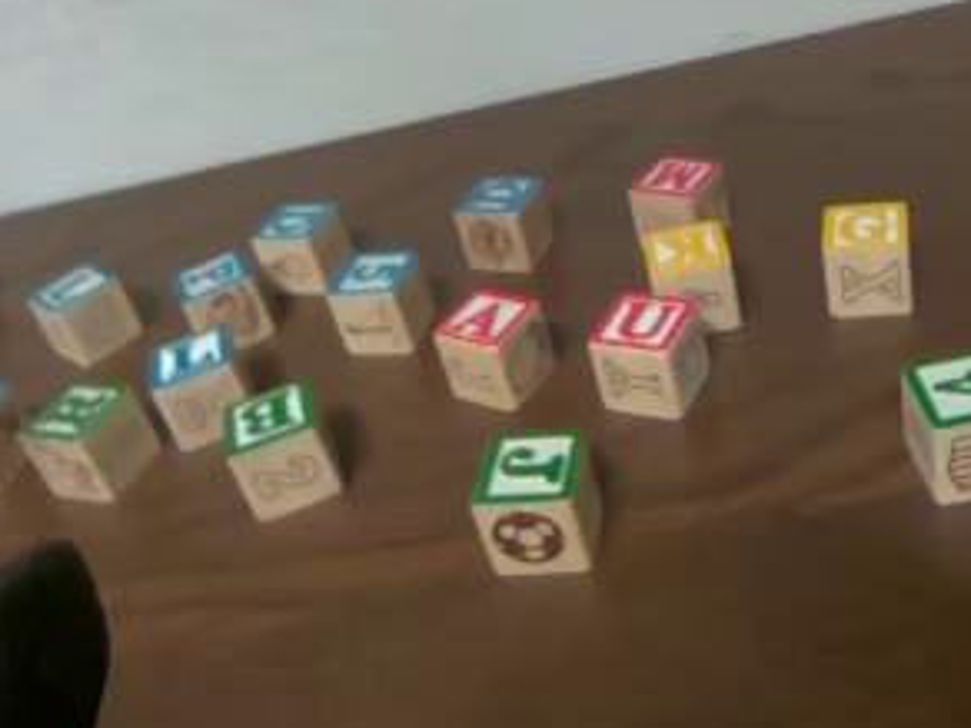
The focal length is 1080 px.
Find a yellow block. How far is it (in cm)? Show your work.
Pixel: (686, 247)
Opposite edges: (645, 257), (727, 242)
Apparent size = √((727 - 645)² + (257 - 242)²) = 83 px
Actual size ≈ 3.1 cm
Depth = focal length × actual size / apparent size = 1080 × 3.1 / 83 = 40.3 cm
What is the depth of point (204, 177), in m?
0.617
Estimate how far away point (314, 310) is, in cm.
47.3
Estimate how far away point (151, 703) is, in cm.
30.9
